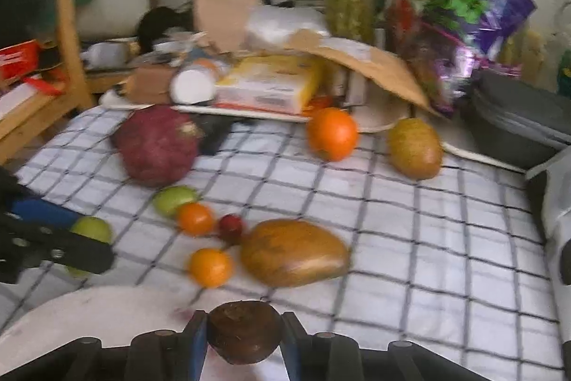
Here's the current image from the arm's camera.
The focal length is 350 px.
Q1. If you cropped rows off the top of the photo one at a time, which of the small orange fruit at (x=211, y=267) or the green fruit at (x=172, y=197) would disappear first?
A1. The green fruit

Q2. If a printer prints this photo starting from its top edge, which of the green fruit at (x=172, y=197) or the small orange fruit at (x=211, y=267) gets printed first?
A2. The green fruit

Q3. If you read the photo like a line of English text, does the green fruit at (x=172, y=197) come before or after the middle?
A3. Before

